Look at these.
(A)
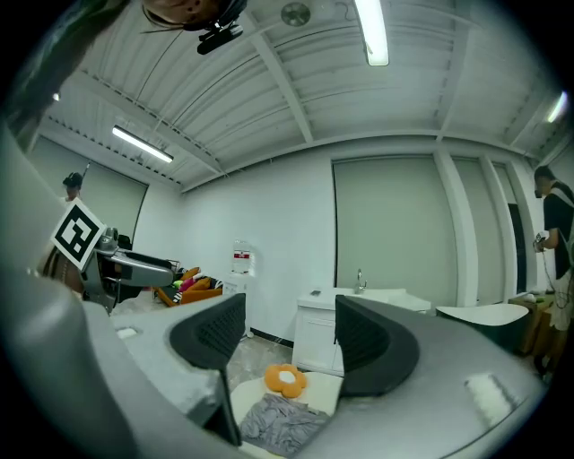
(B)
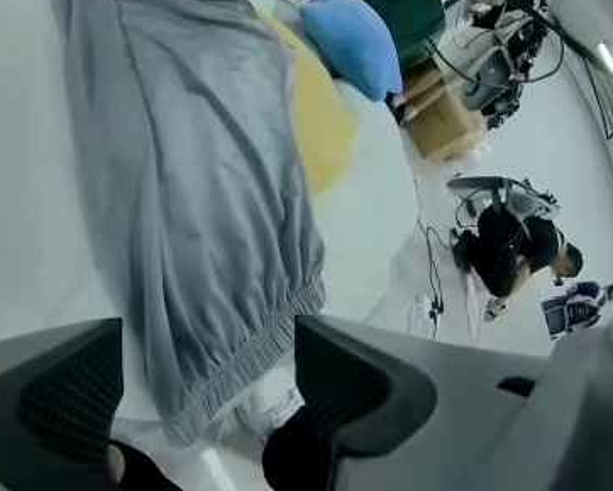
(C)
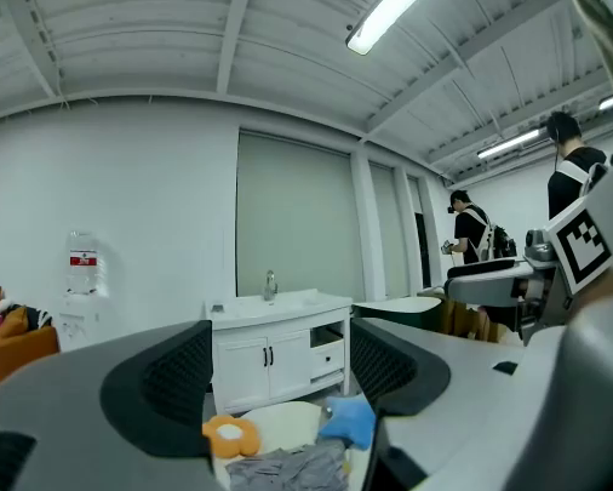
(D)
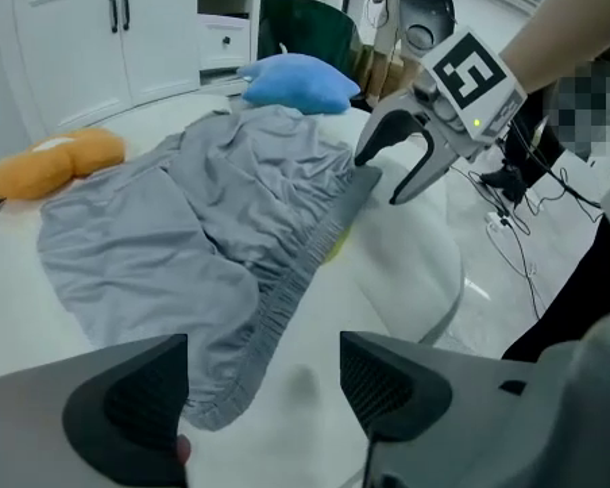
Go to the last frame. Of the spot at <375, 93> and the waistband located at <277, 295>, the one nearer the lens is the waistband located at <277, 295>.
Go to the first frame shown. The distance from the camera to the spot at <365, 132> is one hundred thirty-four centimetres.
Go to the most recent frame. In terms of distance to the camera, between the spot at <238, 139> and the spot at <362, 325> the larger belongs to the spot at <238, 139>.
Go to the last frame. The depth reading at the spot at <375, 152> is twenty-six centimetres.
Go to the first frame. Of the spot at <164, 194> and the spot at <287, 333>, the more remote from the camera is the spot at <164, 194>.
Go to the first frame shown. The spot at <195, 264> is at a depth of two hundred thirty-seven centimetres.
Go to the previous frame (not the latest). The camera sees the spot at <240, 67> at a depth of one hundred fifteen centimetres.
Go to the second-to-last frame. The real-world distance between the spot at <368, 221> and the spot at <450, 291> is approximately two hundred seventeen centimetres.
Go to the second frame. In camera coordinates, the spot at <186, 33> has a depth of sixteen centimetres.
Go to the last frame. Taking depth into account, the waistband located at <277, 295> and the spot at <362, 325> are eight centimetres apart.
